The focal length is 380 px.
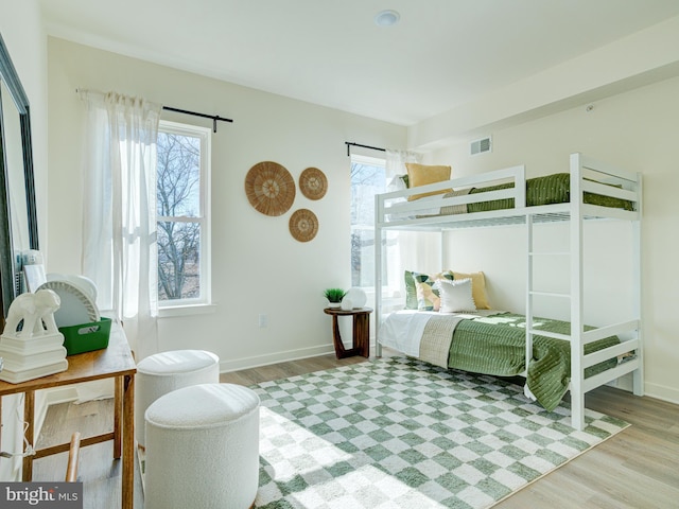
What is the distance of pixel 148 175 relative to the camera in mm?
3018

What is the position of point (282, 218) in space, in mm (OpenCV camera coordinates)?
(-558, -349, 3758)

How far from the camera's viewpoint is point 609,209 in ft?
8.57

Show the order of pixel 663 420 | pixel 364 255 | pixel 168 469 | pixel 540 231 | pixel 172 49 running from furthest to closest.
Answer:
pixel 364 255, pixel 540 231, pixel 172 49, pixel 663 420, pixel 168 469

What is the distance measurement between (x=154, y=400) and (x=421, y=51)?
9.79 feet

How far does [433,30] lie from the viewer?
8.75 feet

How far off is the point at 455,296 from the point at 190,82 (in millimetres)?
3069

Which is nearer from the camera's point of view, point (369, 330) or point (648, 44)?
point (648, 44)

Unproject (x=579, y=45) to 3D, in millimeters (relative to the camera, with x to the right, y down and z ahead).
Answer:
(1780, -1552, 2832)

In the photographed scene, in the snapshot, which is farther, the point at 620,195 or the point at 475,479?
the point at 620,195

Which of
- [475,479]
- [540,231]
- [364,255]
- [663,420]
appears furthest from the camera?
[364,255]

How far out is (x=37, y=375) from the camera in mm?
1095

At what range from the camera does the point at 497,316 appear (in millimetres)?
3473

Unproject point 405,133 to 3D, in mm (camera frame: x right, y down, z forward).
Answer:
(815, -1493, 4699)

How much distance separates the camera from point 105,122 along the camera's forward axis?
9.45 ft

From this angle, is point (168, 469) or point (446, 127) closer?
point (168, 469)

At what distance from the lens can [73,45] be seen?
2820 mm

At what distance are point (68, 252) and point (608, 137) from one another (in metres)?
4.31

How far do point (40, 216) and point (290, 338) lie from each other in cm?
224

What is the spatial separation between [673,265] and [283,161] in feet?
10.8

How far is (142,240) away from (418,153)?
3.29 meters

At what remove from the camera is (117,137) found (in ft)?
9.43

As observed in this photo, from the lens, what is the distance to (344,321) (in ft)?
13.5
